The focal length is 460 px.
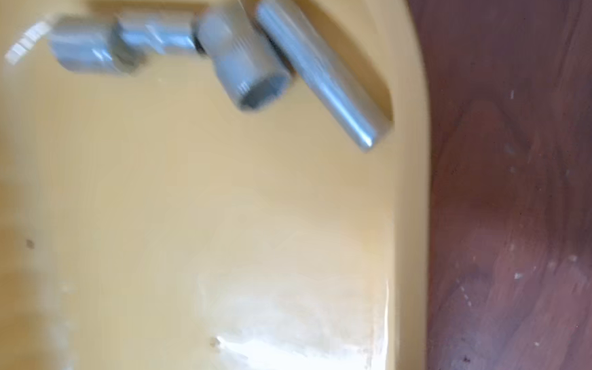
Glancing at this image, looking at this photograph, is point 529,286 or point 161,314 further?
point 161,314

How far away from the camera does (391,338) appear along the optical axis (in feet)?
0.468

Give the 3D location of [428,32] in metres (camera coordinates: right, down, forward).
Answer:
(0.037, -0.039, 0.129)

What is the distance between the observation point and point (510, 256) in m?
0.127

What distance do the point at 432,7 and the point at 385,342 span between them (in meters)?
0.095

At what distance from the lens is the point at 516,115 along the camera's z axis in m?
0.122

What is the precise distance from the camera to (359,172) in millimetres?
139

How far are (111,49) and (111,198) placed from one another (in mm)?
44

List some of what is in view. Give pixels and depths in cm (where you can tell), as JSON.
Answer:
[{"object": "sockets", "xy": [256, 66], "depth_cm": 13.8}, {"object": "box", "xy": [409, 144]}]

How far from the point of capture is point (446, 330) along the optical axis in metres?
0.137

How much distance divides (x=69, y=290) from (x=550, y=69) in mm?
175

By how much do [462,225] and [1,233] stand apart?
15.8cm

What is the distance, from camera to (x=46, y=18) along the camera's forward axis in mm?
172

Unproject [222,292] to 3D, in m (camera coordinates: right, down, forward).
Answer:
(-0.023, 0.035, 0.162)

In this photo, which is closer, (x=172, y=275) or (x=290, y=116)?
(x=290, y=116)

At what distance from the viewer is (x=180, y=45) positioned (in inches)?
5.94

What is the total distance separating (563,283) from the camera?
0.398 feet

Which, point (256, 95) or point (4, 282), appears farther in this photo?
point (4, 282)
